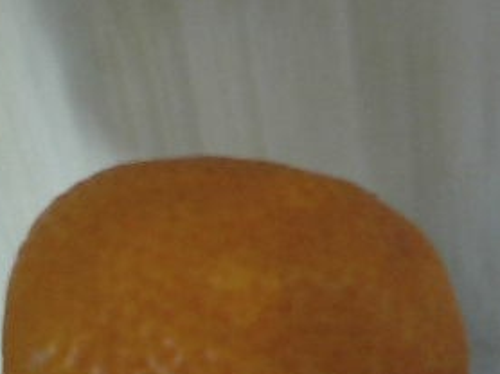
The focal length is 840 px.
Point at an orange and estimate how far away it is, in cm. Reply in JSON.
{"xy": [236, 360], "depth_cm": 11.4}
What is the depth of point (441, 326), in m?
0.128
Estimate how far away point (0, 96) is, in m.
0.206
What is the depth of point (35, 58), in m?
0.201
